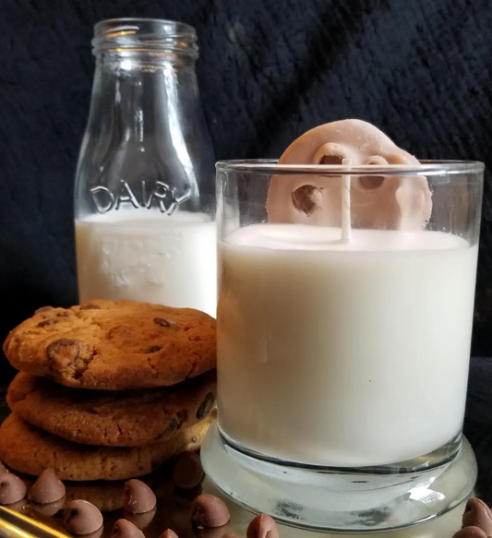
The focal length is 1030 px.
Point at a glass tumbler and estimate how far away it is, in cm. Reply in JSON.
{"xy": [344, 340], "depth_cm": 27.8}
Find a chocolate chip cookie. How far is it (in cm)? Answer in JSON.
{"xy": [114, 344], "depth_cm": 31.8}
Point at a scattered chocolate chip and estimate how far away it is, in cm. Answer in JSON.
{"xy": [209, 511], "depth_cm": 28.7}
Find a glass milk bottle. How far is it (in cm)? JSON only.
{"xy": [147, 171], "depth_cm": 42.8}
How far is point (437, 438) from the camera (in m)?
0.294
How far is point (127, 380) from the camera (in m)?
0.303
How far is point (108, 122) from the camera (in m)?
0.427
